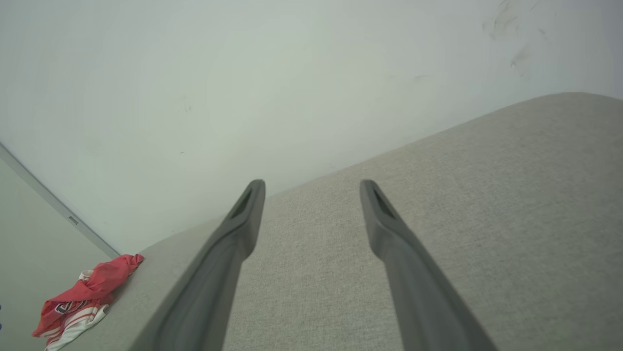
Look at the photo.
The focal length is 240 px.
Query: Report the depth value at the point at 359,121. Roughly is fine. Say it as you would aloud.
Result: Six hundred millimetres.
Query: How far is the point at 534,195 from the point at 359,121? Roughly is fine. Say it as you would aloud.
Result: Four hundred ten millimetres.
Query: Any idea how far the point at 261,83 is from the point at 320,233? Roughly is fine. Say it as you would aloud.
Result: Four hundred sixteen millimetres.
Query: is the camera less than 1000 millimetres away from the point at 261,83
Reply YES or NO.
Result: YES.
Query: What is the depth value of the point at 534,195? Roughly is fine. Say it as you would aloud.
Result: Two hundred thirty-five millimetres.
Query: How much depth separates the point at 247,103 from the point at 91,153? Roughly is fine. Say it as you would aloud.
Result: One hundred thirty-seven millimetres.
